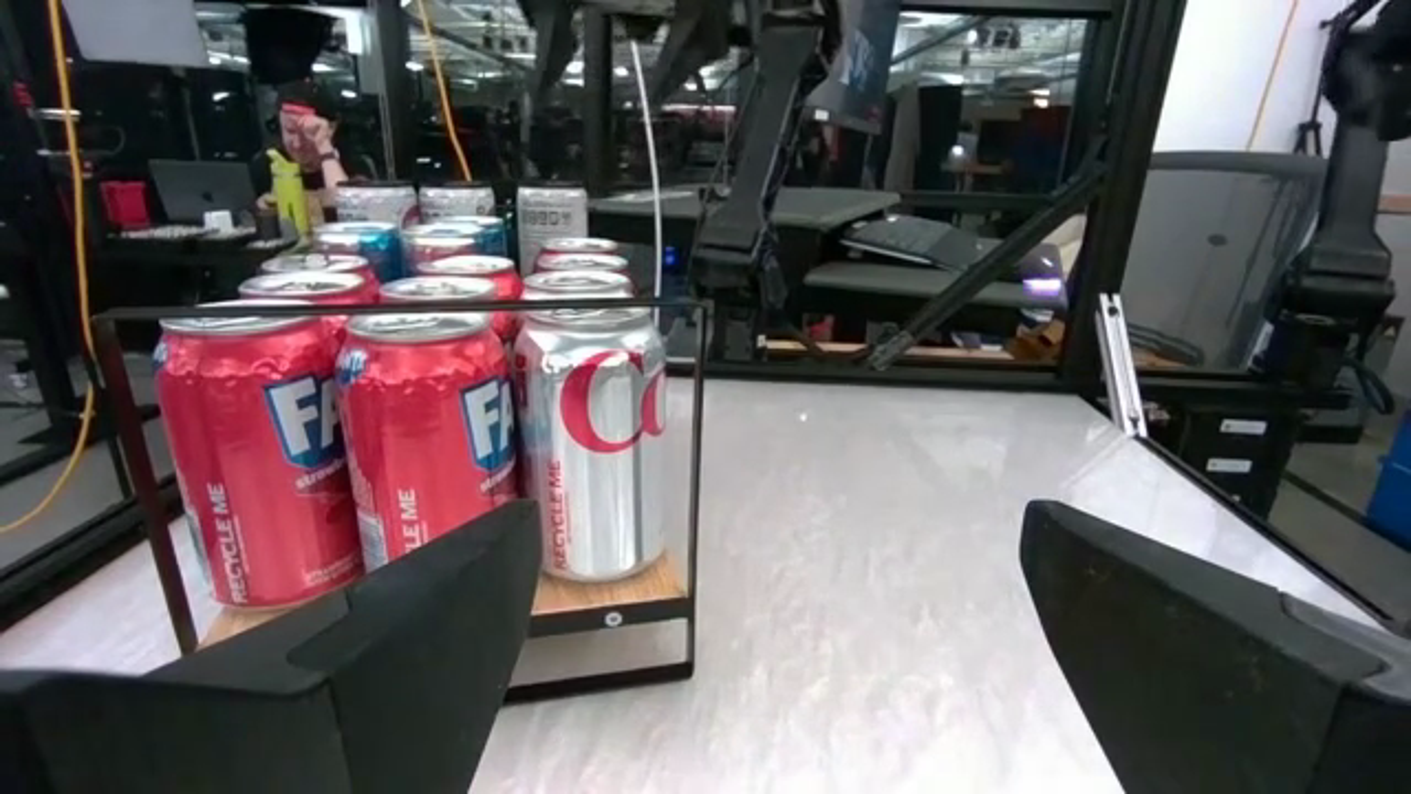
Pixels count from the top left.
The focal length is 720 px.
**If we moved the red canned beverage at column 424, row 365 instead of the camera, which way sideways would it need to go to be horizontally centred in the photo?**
right

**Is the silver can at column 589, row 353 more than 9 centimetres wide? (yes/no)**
No.

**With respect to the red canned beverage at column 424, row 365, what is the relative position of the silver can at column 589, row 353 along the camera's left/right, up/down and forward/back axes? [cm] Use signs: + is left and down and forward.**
(-5.7, -0.6, 2.3)

